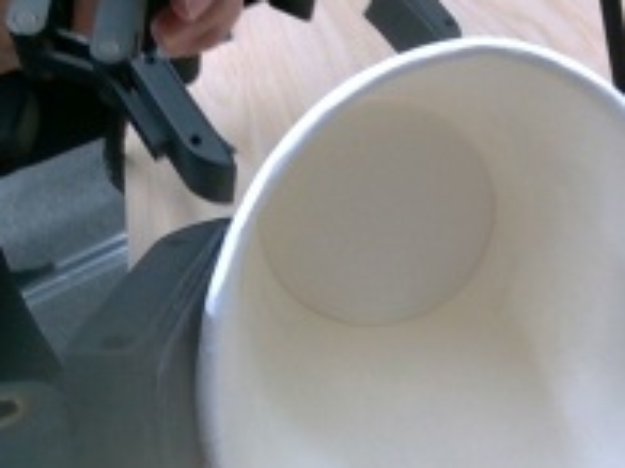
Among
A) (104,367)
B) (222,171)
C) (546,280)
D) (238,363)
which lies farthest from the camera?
(222,171)

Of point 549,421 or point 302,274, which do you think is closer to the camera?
point 549,421

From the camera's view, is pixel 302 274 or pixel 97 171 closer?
pixel 302 274

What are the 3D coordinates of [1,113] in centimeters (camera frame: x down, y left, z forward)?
(-6.4, 16.4, 38.9)

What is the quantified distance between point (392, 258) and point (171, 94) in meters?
0.072

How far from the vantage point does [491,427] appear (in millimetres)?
115

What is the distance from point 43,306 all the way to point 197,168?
1.363m

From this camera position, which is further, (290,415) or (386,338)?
(386,338)

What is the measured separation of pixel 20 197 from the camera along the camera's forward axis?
5.763 ft

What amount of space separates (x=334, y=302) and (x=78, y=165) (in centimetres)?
170.8

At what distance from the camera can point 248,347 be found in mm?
98

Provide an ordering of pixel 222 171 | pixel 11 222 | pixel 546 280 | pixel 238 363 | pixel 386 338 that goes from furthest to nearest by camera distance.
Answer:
pixel 11 222, pixel 222 171, pixel 386 338, pixel 546 280, pixel 238 363

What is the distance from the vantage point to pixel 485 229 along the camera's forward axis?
6.02 inches

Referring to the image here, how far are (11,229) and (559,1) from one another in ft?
5.064

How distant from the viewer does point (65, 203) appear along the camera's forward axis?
5.475ft

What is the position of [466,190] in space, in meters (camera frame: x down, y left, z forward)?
(-0.009, -0.033, 0.147)

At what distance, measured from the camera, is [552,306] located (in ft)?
0.402

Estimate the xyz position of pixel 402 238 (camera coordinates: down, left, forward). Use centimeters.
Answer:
(0.1, -2.0, 15.2)

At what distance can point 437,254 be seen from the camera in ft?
0.509

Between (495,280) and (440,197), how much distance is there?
2.2 cm

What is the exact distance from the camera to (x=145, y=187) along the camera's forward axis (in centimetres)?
38.8

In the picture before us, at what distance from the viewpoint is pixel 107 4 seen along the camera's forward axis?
0.627 ft
